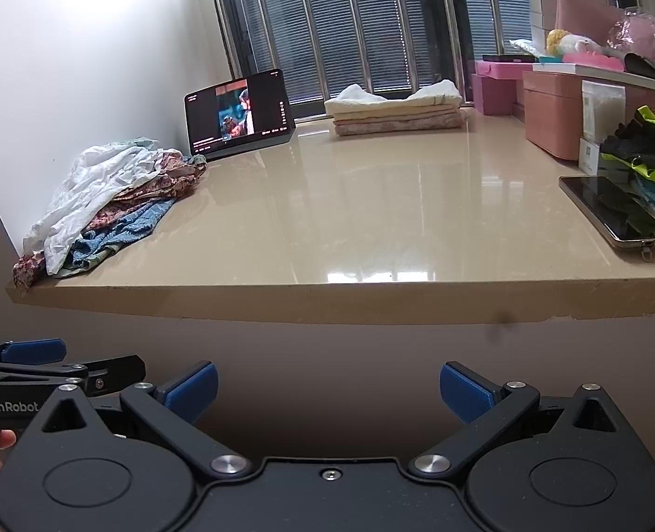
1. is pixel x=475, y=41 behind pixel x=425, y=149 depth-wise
Yes.
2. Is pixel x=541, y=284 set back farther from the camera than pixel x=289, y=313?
No.
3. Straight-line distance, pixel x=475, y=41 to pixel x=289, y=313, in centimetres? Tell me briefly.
They're about 99.4cm apart.
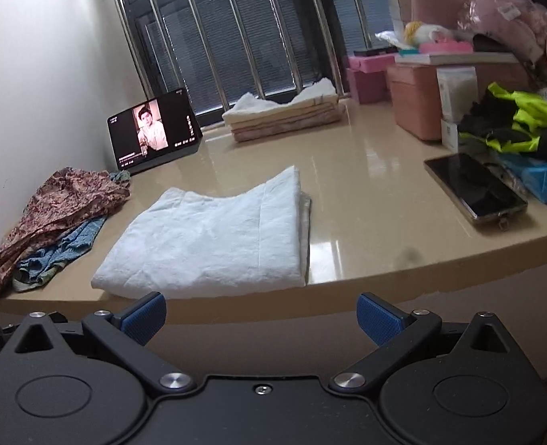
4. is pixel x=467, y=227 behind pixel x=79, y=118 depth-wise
No.
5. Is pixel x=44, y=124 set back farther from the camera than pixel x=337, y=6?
No.
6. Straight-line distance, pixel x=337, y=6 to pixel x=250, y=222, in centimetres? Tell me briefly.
They're about 92.0cm apart.
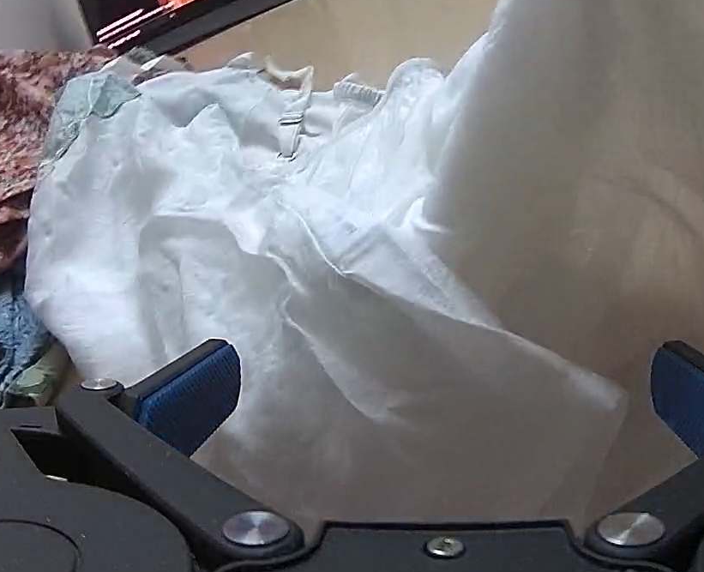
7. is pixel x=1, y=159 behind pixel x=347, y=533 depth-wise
Yes.
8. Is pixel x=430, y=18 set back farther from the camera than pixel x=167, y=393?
Yes.
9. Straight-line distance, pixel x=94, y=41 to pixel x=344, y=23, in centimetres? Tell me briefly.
They're about 38.3cm apart.
